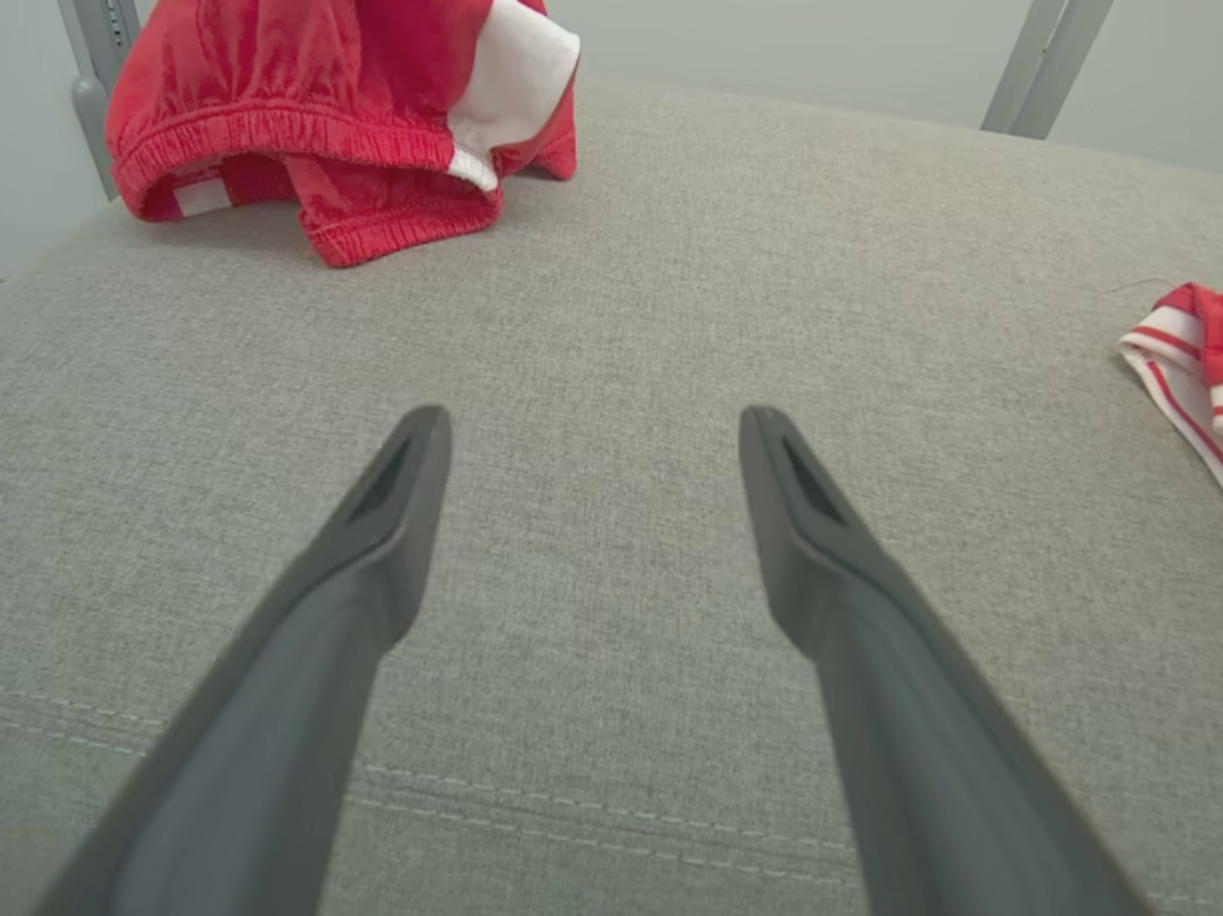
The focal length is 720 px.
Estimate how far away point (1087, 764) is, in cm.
18.2
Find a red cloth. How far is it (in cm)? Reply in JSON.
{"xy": [351, 62], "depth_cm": 26.3}
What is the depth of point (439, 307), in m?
0.273
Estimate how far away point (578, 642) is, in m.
0.194
